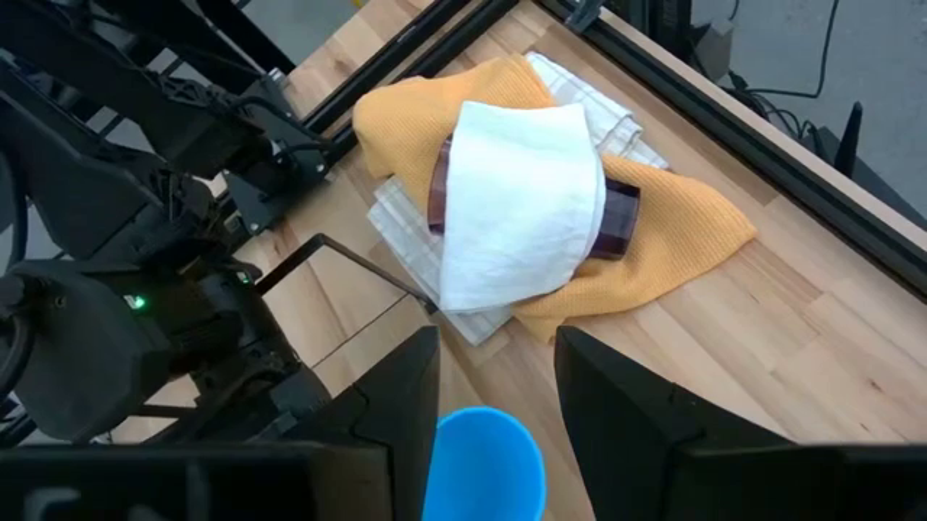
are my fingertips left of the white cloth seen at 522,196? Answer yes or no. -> yes
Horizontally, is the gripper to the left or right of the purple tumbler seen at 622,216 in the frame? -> left
